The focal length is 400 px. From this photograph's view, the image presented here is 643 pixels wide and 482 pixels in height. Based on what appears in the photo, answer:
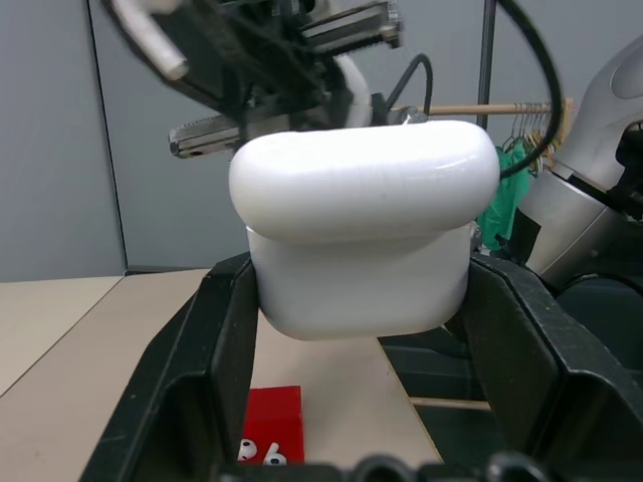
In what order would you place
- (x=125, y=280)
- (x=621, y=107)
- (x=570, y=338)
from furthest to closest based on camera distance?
(x=125, y=280)
(x=621, y=107)
(x=570, y=338)

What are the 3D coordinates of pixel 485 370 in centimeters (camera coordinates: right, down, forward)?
(3.3, 2.6, 8.0)

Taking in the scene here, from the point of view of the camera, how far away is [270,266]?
0.087 metres

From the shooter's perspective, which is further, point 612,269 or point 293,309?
point 612,269

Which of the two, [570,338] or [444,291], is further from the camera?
[444,291]

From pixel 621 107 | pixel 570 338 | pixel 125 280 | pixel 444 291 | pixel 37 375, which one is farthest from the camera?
pixel 125 280

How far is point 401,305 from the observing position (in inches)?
3.52

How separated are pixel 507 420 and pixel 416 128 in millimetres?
56

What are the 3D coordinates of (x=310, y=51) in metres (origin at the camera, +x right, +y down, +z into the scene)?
(-0.004, -0.067, 0.139)

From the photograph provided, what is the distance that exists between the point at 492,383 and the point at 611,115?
25.5 cm

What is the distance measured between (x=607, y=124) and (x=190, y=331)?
0.292 metres

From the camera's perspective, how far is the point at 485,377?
0.080m

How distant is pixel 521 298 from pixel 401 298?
1.00 inches

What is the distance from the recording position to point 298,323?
0.092 meters

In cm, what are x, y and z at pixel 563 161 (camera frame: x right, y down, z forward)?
(17.2, -5.8, 28.0)

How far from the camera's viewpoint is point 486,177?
72 millimetres

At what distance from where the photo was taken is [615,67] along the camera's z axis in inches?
9.93

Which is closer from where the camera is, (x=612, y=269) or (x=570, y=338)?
(x=570, y=338)

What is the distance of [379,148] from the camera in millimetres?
73

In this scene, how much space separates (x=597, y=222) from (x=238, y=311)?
27.6 cm

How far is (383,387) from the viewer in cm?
35.5

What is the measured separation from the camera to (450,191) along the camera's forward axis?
71 mm

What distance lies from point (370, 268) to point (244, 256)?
3.0cm
